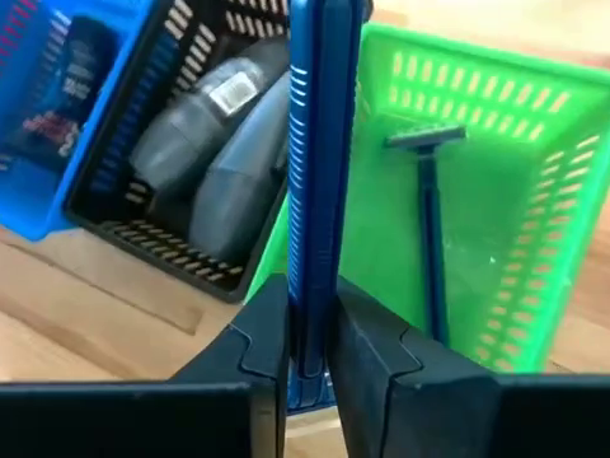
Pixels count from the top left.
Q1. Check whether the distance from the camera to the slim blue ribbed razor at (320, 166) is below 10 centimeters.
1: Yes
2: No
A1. 1

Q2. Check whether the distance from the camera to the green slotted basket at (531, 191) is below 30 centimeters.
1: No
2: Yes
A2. 2

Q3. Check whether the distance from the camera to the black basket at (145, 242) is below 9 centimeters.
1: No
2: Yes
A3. 1

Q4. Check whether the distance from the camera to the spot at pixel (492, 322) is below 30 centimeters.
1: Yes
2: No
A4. 1

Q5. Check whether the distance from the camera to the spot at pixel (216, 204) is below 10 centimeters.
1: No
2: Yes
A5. 1

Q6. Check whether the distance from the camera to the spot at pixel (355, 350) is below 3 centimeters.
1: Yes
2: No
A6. 2

